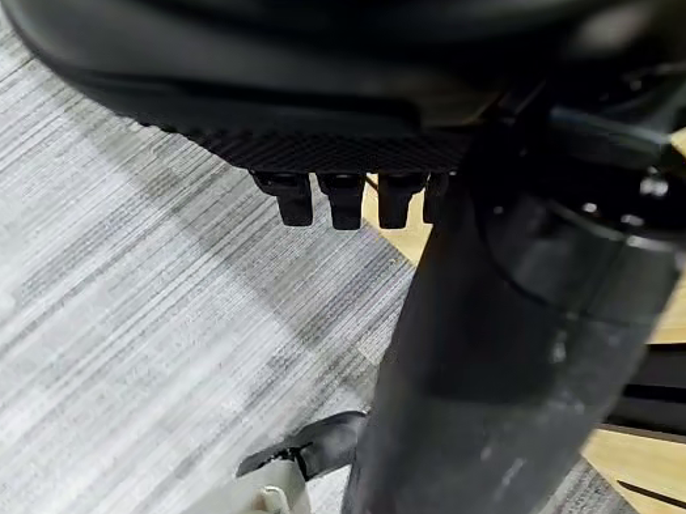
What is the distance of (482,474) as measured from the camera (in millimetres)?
61

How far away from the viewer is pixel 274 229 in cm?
67.0

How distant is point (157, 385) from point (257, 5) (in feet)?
2.136

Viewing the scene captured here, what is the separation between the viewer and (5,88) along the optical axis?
0.727 metres

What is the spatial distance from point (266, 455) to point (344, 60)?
61.9 centimetres

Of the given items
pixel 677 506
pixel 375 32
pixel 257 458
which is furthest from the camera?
pixel 257 458

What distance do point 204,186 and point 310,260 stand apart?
8.50 inches

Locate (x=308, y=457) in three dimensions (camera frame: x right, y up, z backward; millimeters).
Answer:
(-46, -277, -543)

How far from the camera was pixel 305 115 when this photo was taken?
58 millimetres

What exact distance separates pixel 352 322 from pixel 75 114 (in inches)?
22.83

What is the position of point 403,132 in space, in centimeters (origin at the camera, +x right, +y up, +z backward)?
(1.0, 1.9, -6.1)

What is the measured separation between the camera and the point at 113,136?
708 millimetres

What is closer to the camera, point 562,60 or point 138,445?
point 562,60

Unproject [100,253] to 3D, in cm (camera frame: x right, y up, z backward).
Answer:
(-37.0, 0.4, -65.0)

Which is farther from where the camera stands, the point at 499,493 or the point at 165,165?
the point at 165,165

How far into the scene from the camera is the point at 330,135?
68 mm

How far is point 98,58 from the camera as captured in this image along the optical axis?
5.2cm

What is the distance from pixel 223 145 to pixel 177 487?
24.95 inches

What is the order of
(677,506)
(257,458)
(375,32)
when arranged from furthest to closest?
(257,458) → (677,506) → (375,32)

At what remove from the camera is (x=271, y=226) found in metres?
0.672

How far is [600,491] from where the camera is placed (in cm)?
60.5

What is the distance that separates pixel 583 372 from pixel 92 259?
72.6cm

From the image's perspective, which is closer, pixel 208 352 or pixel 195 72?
pixel 195 72
